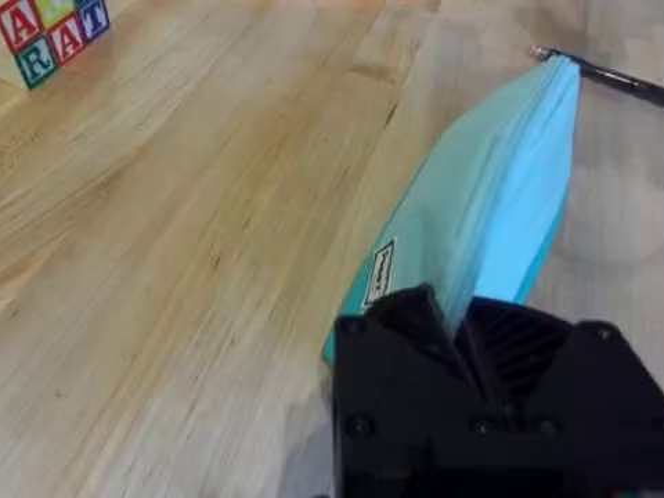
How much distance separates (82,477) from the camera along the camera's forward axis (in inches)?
8.53

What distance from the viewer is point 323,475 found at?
0.230m

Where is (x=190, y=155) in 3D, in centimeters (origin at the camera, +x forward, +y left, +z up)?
(32.7, 9.2, 6.0)

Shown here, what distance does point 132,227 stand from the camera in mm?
291

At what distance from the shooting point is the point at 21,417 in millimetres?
227

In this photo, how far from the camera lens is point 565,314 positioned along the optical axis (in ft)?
0.968

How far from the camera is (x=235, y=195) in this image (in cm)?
31.3

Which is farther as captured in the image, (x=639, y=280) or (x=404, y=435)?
(x=639, y=280)

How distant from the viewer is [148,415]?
0.234m

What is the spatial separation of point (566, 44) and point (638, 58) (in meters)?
0.066

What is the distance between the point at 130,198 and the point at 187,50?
14.7cm

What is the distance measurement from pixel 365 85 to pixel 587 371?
31.3cm

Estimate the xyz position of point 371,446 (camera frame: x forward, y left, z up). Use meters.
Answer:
(0.099, -0.008, -0.039)

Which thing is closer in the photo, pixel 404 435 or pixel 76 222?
pixel 404 435

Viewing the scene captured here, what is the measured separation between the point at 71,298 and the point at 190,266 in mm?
62

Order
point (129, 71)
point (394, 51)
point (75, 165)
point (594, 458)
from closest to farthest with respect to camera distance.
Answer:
point (594, 458)
point (75, 165)
point (129, 71)
point (394, 51)

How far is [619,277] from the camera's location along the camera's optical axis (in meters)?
0.316
